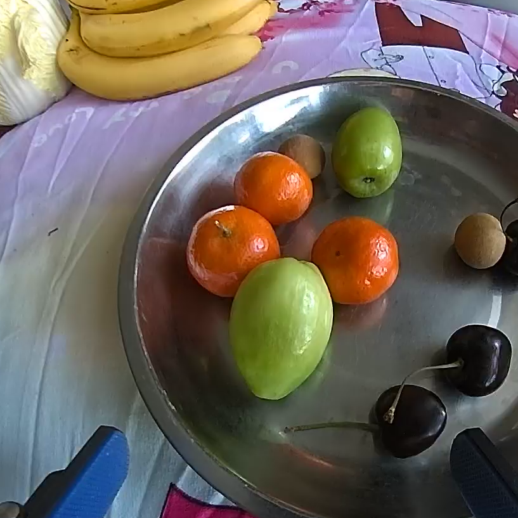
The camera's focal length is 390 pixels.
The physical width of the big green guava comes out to 0.04 m.
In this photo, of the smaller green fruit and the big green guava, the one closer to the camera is the big green guava.
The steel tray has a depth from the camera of 0.19 m.
